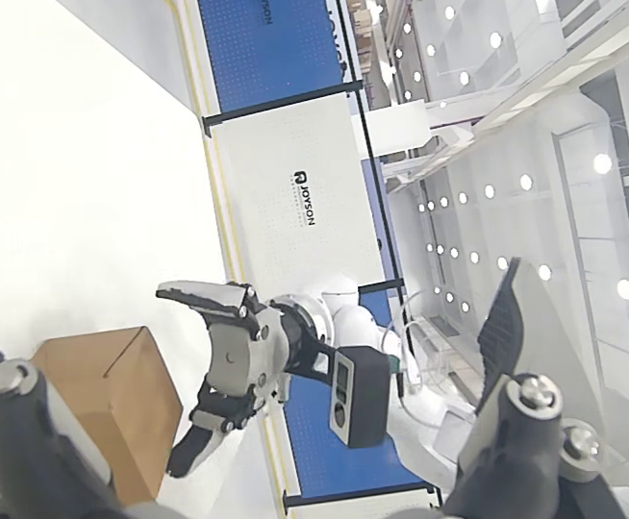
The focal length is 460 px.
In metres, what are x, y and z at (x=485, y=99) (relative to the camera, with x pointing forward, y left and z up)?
(5.554, -2.050, 1.922)

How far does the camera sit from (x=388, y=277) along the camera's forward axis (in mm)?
3197

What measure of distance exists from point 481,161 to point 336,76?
171.43 inches

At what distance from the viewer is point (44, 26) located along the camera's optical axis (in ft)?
1.21

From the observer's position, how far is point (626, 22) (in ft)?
12.75

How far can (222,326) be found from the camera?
1.155 feet

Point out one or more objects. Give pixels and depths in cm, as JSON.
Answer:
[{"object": "blue partition panel", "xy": [263, 0], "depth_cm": 305.7}, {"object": "white partition panel", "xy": [304, 198], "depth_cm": 315.1}]

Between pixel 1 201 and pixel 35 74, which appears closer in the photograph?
pixel 1 201

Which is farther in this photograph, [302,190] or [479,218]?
[479,218]

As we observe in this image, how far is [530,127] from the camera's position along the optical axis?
5.70 meters

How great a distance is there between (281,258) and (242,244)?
0.29m

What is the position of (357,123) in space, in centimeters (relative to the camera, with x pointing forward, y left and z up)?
(314.7, -29.3, 93.2)

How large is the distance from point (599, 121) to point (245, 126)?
3878 mm

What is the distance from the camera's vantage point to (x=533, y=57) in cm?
497.5

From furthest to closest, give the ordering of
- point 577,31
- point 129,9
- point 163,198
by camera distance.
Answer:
point 577,31 → point 129,9 → point 163,198

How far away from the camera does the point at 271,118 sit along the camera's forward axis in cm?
311.7

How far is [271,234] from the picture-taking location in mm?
3218

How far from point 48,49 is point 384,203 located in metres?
2.96
